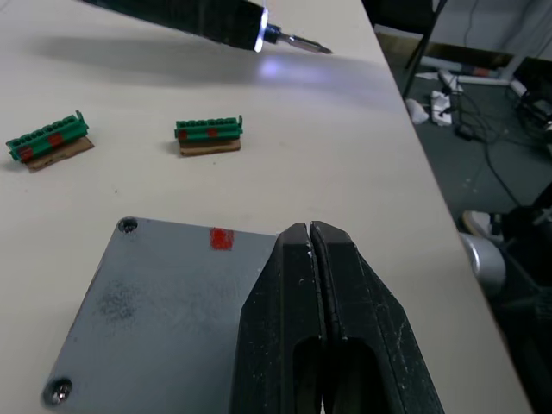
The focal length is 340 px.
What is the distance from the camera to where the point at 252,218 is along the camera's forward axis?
0.21 metres

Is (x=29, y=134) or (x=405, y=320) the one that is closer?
(x=405, y=320)

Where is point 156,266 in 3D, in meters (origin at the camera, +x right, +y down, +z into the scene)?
(-0.044, 0.023, 0.126)

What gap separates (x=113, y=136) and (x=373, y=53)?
0.28 meters

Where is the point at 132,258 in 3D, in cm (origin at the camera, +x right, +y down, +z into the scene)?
(-5.4, 2.0, 12.7)

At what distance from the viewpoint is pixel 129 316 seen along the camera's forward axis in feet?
0.38

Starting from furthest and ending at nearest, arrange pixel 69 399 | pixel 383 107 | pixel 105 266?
1. pixel 383 107
2. pixel 105 266
3. pixel 69 399

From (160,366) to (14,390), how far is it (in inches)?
3.14

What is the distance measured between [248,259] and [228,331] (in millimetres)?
28

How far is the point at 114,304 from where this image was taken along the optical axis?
0.12m

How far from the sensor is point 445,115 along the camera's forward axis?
139.1 centimetres

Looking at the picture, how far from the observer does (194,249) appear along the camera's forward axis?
132 mm

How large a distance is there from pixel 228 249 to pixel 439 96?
5.232 ft

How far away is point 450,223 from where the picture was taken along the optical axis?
8.98 inches

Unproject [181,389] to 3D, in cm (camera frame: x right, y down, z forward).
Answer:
(-2.9, 5.7, 10.4)

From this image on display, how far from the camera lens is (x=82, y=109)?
247 mm

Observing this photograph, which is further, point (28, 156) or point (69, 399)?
point (28, 156)

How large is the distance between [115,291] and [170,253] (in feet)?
0.08

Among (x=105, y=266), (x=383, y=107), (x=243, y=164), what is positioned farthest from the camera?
(x=383, y=107)

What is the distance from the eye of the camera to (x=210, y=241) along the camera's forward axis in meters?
0.13

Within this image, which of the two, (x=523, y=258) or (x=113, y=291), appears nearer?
(x=113, y=291)

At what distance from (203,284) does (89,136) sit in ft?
0.55

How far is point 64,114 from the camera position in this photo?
242 millimetres
